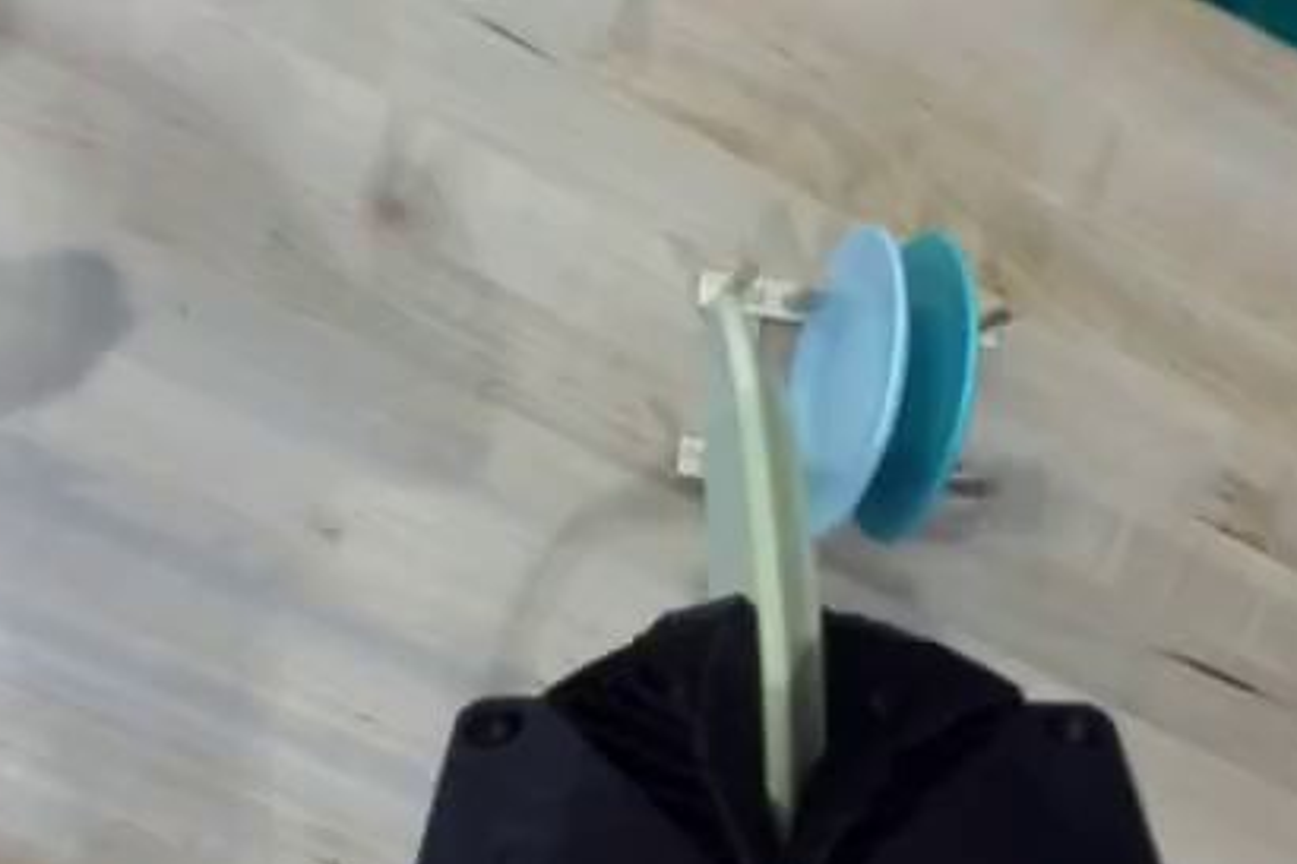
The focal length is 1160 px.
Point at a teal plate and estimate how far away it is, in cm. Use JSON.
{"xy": [937, 394], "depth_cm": 39.0}
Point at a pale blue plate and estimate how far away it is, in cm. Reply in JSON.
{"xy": [846, 375], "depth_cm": 41.3}
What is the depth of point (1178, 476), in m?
0.515
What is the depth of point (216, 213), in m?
0.451
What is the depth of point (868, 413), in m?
0.386
